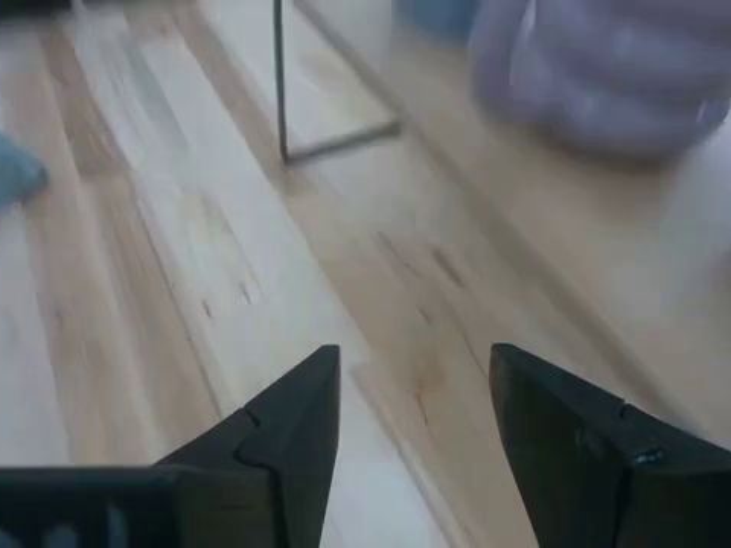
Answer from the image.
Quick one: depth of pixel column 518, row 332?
around 33.0 cm
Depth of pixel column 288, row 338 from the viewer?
around 31.4 cm
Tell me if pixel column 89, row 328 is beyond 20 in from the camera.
no
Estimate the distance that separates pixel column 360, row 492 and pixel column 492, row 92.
around 20.6 cm
